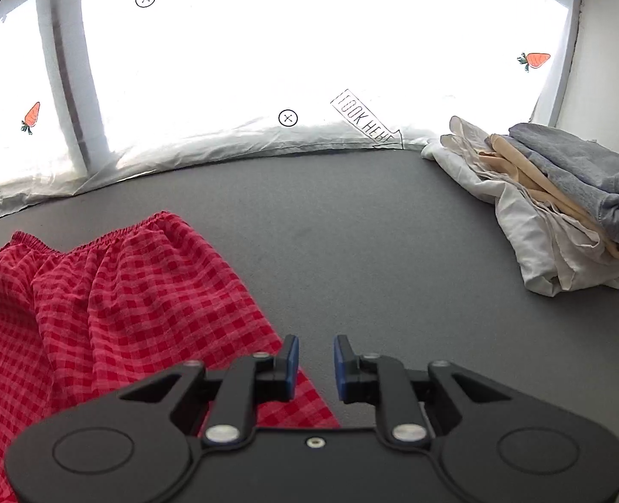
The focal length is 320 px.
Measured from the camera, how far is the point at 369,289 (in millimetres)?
270

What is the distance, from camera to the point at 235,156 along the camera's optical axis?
45.0 centimetres

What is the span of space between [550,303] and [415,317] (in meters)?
0.155

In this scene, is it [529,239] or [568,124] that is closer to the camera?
[529,239]

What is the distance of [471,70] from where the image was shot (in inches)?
15.99

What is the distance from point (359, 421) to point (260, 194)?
0.283 metres

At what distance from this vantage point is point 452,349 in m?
0.222

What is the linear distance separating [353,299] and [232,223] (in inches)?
6.34

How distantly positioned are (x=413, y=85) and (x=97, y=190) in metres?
0.523

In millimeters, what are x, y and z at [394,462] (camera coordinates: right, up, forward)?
(15, -37, 46)

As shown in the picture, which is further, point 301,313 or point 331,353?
point 301,313

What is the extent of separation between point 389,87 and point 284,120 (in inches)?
6.75

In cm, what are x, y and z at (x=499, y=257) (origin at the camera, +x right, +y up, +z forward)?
(20.4, -0.5, 29.8)

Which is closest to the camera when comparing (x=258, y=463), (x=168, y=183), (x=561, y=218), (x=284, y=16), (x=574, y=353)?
(x=258, y=463)

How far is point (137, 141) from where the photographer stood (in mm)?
415

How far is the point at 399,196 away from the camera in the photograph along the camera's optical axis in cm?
37.9

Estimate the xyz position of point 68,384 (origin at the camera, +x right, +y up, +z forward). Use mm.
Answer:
(-173, -92, 164)

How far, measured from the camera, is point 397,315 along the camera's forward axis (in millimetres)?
249

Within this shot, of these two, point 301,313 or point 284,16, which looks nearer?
point 301,313

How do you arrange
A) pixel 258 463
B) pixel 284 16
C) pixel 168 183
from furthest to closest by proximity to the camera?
1. pixel 168 183
2. pixel 284 16
3. pixel 258 463

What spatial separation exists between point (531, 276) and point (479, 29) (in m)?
0.390

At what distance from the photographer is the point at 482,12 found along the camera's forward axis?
13.11 inches

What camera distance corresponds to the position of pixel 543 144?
295 mm
